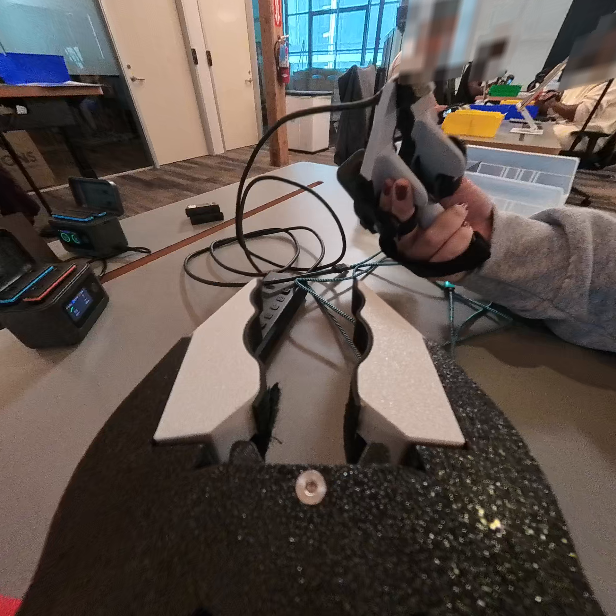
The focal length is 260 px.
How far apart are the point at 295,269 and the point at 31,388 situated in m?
0.28

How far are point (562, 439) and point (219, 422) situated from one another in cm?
24.5

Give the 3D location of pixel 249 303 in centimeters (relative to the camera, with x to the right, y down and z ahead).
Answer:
(-2.5, -0.2, 11.1)

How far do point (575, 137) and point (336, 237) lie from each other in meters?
3.00

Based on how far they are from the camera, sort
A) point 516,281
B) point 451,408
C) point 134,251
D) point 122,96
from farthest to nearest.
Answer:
point 122,96
point 134,251
point 516,281
point 451,408

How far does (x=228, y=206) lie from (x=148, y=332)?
1.147 feet

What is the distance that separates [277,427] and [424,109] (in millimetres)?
245

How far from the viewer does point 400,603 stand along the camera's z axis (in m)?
0.04

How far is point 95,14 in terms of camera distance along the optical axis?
2.57 metres

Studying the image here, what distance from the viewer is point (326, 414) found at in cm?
19.7

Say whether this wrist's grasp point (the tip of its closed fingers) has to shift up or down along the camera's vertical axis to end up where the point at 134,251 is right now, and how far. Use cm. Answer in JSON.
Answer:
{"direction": "up", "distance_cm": 6.4}

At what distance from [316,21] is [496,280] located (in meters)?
6.37

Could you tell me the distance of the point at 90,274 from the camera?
0.26m

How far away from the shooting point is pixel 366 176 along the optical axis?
8.09 inches

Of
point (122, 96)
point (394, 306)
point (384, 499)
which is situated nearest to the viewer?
point (384, 499)

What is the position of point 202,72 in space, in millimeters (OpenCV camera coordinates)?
(-1428, -3195, 3513)

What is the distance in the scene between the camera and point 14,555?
137 mm

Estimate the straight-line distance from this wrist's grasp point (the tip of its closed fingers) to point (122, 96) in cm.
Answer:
429.4

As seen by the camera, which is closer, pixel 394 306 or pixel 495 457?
pixel 495 457

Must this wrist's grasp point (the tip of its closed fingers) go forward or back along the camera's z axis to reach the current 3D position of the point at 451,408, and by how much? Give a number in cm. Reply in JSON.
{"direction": "back", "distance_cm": 8.3}

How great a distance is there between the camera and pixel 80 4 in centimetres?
246.2

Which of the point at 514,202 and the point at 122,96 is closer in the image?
the point at 514,202

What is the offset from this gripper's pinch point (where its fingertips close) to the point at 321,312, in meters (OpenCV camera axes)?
(0.015, 0.020, 0.133)

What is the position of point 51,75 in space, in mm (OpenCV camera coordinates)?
(-1195, -1082, 1204)

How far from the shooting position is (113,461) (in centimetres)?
5.7

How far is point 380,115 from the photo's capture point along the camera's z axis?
0.17 meters

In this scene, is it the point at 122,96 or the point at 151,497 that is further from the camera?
the point at 122,96
